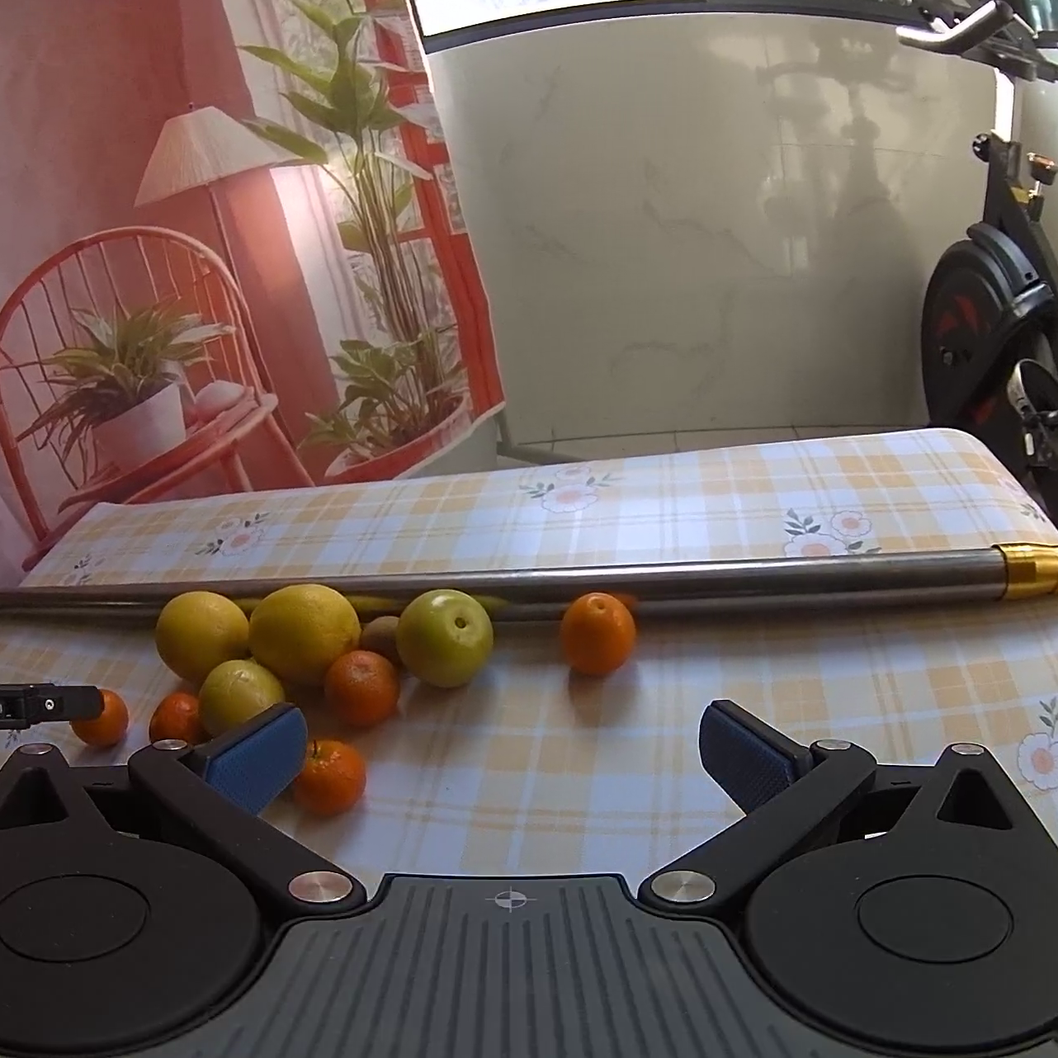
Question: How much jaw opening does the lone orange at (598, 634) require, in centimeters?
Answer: Approximately 3.6 cm.

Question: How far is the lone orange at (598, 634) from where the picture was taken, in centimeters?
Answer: Approximately 27.5 cm.

